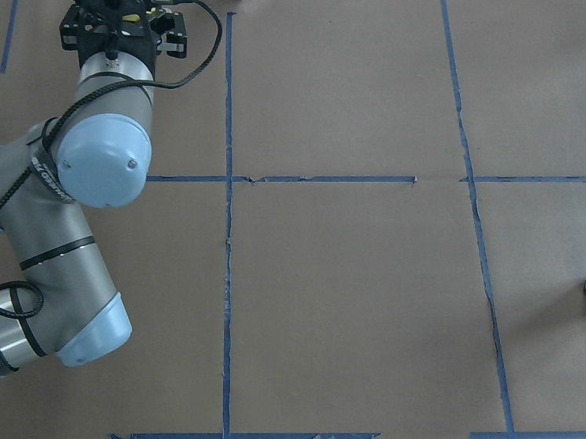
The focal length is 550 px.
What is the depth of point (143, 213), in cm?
87.5
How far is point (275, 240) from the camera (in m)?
0.860
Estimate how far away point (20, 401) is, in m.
0.767
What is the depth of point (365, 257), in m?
0.852
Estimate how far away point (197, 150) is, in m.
0.917
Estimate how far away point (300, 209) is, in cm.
88.3
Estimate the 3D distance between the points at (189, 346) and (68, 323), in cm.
30.9
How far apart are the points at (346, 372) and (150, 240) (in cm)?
35.7
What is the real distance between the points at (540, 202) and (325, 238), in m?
0.360
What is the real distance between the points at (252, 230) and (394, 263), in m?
0.228
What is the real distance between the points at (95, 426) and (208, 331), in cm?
20.5
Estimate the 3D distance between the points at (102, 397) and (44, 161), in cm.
40.1
